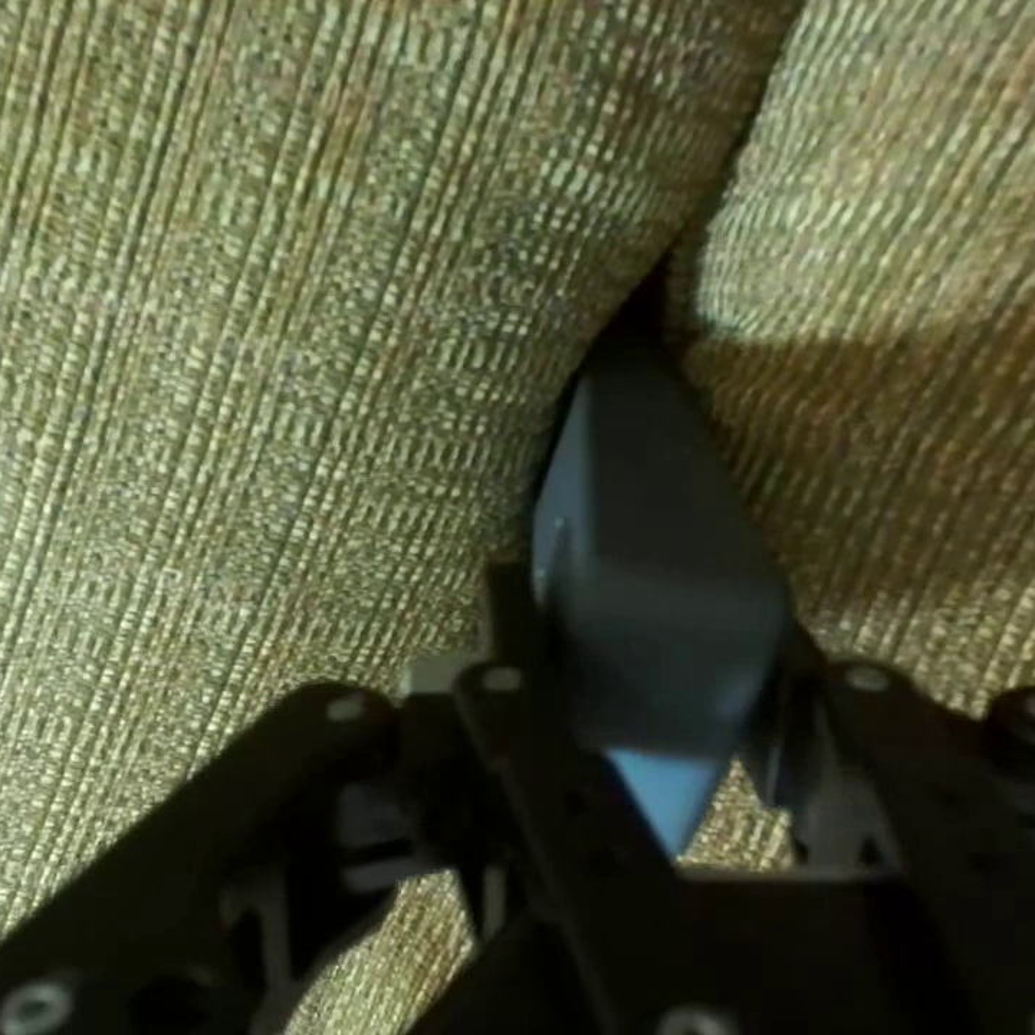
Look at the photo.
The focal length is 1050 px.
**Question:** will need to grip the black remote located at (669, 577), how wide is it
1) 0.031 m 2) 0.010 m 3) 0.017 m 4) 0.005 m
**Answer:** 1

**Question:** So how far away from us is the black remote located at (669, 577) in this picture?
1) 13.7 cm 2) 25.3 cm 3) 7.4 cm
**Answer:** 1

